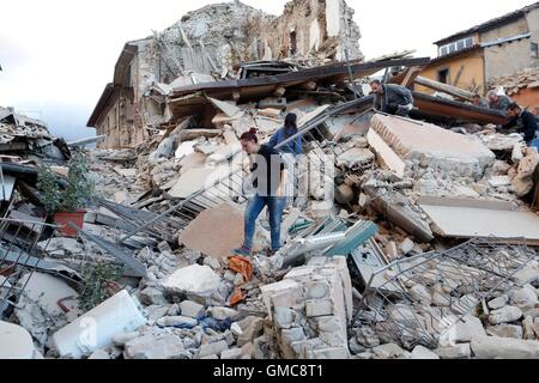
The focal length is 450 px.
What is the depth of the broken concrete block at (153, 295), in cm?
381.6
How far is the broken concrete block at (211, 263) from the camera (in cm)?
442.2
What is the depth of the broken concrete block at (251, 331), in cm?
311.4
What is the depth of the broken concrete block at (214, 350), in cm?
302.2
